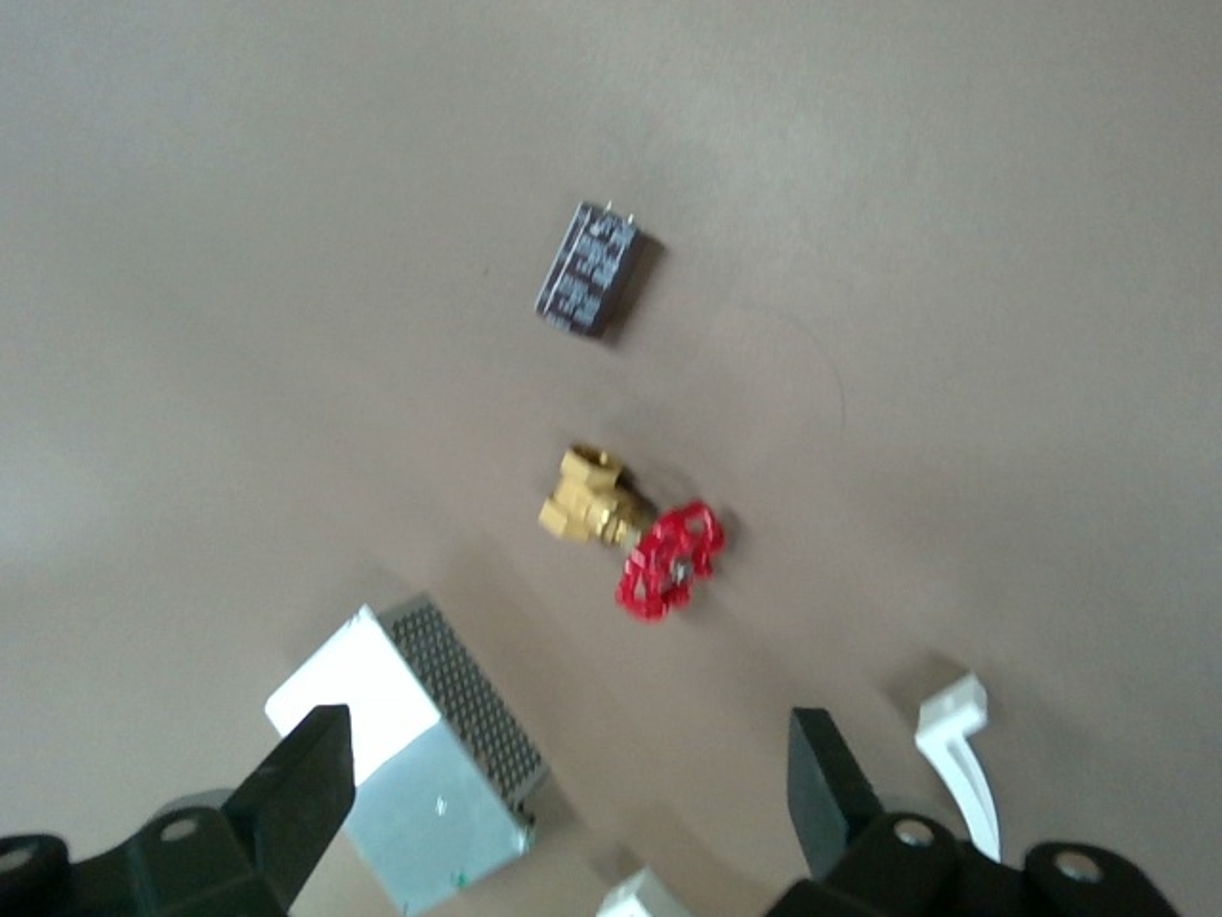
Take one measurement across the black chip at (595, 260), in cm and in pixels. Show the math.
True size ≈ 4.8 cm
Edge pixels: (561, 330), (619, 214)
Size in pixels = √((619 − 561)² + (330 − 214)²) = 130 px
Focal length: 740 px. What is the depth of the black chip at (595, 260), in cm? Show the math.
Distance = focal length × true size ÷ size in pixels = 740 × 4.8 ÷ 130 = 27.3 cm
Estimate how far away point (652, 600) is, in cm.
27.6
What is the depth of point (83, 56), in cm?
40.4
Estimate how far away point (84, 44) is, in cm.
40.2
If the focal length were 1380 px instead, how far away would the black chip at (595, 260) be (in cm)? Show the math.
Distance = focal length × true size ÷ size in pixels = 1380 × 4.8 ÷ 130 = 51.0 cm
